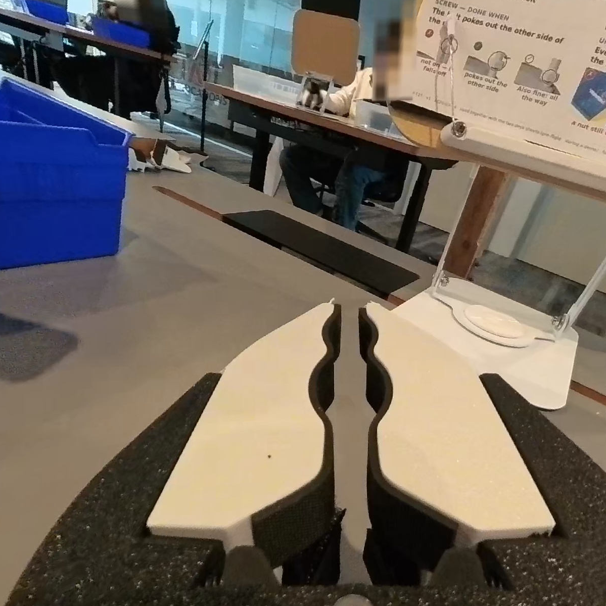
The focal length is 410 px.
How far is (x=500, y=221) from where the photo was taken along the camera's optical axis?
3433 millimetres

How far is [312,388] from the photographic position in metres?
0.089

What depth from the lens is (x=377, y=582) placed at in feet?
0.511

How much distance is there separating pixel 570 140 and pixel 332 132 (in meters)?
1.752

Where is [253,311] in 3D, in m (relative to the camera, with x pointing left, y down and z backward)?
(0.037, 0.010, -0.347)

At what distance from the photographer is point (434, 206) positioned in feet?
12.611

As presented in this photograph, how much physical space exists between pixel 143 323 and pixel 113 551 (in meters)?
0.255

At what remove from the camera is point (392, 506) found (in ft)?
0.211

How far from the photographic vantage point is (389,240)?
3121mm

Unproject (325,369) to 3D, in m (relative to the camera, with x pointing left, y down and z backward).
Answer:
(-0.006, 0.016, -0.096)

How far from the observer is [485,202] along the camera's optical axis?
2279 millimetres

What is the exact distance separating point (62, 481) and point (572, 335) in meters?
0.473

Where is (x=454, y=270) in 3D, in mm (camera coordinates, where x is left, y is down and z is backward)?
(-970, -189, -2477)

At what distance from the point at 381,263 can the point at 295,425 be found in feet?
1.524

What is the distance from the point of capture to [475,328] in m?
0.378

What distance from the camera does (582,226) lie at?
10.285ft
